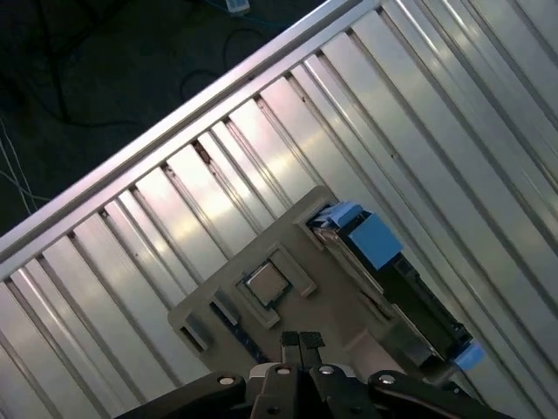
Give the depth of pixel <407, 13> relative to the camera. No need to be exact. Along the camera's viewing axis, pixel <407, 13> is 36 cm out.
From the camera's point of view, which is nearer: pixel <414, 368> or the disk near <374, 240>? Of the disk near <374, 240> and pixel <414, 368>, the one nearer the lens is the disk near <374, 240>.
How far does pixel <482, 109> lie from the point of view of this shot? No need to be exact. The estimated depth of pixel <482, 109> from the camera is 36 cm.
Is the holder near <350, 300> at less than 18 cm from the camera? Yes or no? No.
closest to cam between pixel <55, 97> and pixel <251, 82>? Between pixel <55, 97> and pixel <251, 82>, the one closer to the camera is pixel <251, 82>.
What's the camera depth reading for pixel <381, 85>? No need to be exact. From the viewpoint of this photo, pixel <381, 85> is 36 cm away.
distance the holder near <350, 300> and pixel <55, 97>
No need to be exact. The distance from the holder near <350, 300> to pixel <55, 97> is 130 cm.
